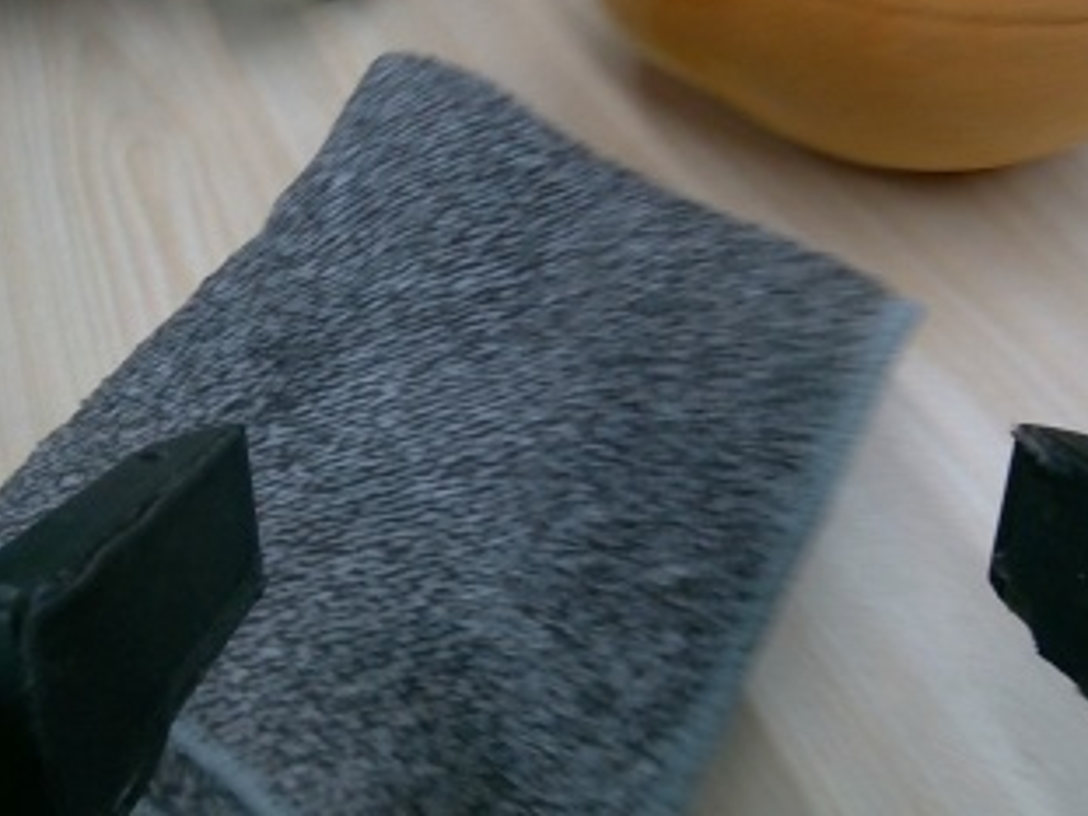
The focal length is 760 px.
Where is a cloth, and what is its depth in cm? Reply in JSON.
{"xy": [484, 450], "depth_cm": 15.3}
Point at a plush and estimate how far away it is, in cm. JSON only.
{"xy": [935, 64], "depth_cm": 14.0}
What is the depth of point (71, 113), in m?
0.206
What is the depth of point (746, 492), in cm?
14.5
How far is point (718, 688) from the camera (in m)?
0.130
